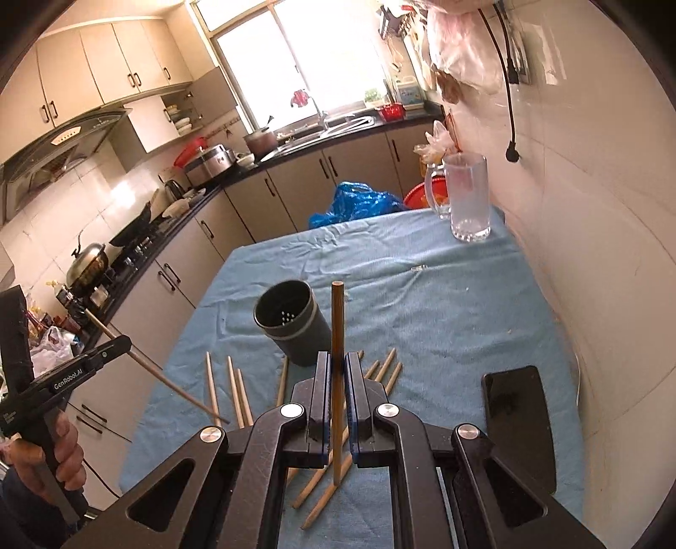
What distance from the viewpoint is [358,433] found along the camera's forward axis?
71 millimetres

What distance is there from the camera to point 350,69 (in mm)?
1359

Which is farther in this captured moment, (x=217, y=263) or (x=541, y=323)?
(x=217, y=263)

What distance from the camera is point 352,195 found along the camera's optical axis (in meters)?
0.912

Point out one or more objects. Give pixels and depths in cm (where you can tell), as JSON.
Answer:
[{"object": "black phone", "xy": [522, 422], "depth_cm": 19.7}, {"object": "cup", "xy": [298, 331], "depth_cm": 31.1}, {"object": "glass mug", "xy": [467, 197]}]

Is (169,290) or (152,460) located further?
(169,290)

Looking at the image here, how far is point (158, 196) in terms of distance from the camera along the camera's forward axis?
1520mm

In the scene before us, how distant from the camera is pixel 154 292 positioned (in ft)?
3.312

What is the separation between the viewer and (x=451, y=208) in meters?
0.436

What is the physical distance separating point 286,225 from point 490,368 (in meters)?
1.640

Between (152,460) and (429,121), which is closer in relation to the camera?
(152,460)

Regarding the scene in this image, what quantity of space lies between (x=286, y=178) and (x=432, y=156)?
2.859 ft

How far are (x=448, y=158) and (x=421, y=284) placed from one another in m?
0.235

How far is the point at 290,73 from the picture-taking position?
1424mm

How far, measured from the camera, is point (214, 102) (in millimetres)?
1514

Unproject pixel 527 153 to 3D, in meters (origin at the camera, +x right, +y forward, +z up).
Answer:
(0.448, 0.408, 0.320)

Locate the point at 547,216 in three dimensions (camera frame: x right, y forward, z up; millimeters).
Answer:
(474, 411, 168)

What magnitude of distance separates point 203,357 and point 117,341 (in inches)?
10.69
